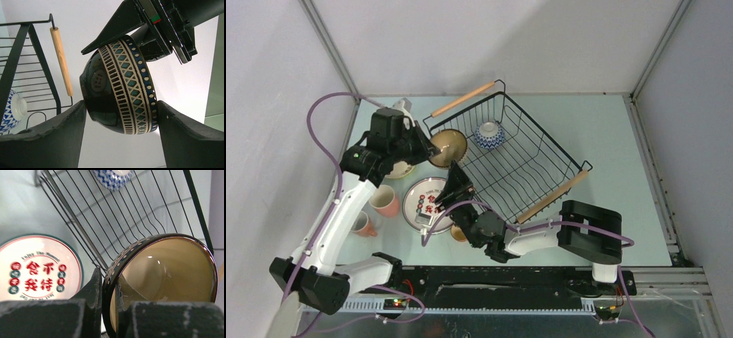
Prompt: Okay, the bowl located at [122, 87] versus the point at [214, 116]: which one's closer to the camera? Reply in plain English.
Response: Of the bowl located at [122, 87] and the point at [214, 116], nearest the camera position is the bowl located at [122, 87].

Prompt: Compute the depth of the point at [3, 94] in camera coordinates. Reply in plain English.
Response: The scene depth at the point at [3, 94] is 180mm.

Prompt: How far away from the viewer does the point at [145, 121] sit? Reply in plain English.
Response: In camera coordinates, the point at [145, 121] has a depth of 129mm.

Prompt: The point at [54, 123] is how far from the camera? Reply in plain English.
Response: The point at [54, 123] is at a depth of 90mm.

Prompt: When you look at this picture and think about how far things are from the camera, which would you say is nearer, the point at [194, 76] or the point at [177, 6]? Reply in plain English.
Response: Comparing how far the point at [194, 76] and the point at [177, 6] are from the camera, the nearer is the point at [177, 6].

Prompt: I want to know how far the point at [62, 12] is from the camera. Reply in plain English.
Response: The image puts the point at [62, 12] at a depth of 589mm.

